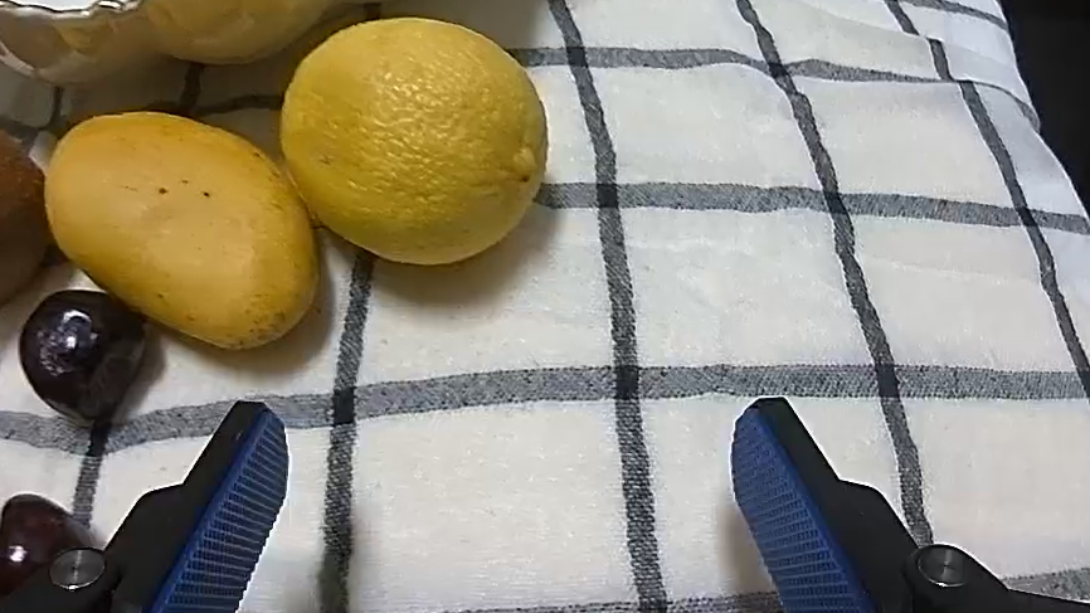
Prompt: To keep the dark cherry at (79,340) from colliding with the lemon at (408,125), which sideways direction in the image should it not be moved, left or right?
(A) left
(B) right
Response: B

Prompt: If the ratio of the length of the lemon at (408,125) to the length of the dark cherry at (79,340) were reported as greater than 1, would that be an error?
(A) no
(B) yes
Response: A

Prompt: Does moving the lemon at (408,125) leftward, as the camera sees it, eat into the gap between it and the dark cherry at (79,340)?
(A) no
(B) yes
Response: B

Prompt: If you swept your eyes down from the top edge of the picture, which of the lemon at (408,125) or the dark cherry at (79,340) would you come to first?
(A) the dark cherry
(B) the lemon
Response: B

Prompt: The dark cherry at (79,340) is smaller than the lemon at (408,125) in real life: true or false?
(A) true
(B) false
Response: A

